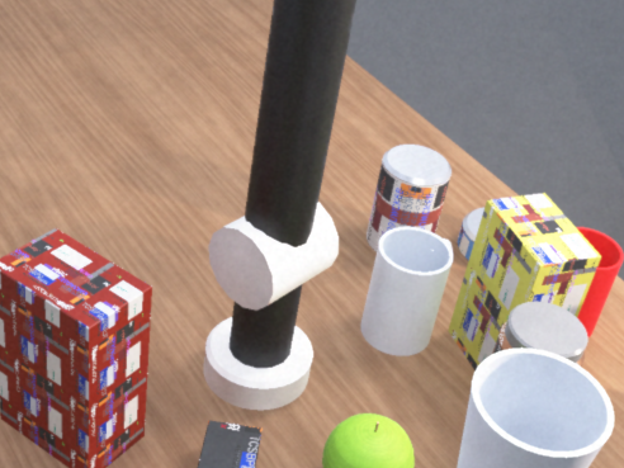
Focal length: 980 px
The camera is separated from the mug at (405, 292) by eight hundred ninety-nine millimetres.
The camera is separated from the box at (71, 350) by seven hundred fourteen millimetres.
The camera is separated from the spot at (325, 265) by eight hundred twenty-three millimetres.
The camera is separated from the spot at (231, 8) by one thousand five hundred six millimetres.
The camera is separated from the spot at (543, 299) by eight hundred forty-nine millimetres.
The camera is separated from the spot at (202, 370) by eight hundred ninety-eight millimetres.
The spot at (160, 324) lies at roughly nine hundred thirty-nine millimetres from the camera.
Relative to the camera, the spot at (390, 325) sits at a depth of nine hundred twenty-seven millimetres.
